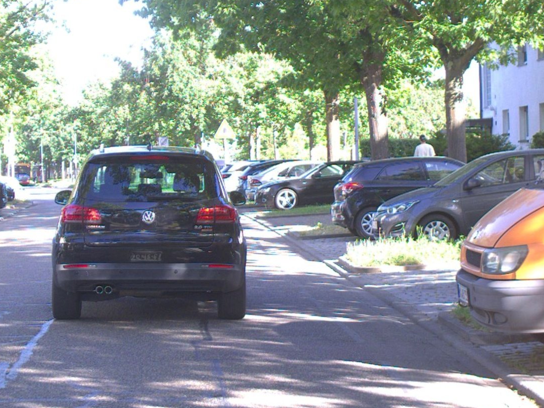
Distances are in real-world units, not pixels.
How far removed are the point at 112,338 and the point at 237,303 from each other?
1457 mm

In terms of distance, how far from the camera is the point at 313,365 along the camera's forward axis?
12911mm

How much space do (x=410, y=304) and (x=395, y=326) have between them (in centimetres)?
221

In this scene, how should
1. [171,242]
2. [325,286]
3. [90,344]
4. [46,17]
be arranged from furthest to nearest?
[46,17]
[325,286]
[171,242]
[90,344]

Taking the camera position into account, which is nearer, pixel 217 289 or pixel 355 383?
pixel 355 383

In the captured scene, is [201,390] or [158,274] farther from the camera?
[158,274]

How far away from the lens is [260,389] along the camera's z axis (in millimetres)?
11407

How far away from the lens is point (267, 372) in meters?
12.5

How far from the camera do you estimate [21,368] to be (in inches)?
497

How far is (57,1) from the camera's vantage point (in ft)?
206

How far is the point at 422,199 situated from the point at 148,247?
1187 cm

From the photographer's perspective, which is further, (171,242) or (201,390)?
(171,242)

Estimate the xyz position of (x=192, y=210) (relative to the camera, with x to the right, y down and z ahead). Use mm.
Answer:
(-707, 57, 15178)

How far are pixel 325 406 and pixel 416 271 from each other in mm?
12193

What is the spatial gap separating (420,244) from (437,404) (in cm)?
1370

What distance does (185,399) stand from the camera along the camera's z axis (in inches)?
437

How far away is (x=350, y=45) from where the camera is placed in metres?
46.8

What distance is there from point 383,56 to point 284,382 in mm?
34110

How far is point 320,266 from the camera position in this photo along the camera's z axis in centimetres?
2584

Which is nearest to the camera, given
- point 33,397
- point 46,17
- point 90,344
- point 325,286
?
point 33,397

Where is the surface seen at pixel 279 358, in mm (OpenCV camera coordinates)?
(55, 1194, 13364)

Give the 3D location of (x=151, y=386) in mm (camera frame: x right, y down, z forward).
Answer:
(-807, 1221, 11543)

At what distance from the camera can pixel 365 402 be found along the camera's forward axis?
11.0m
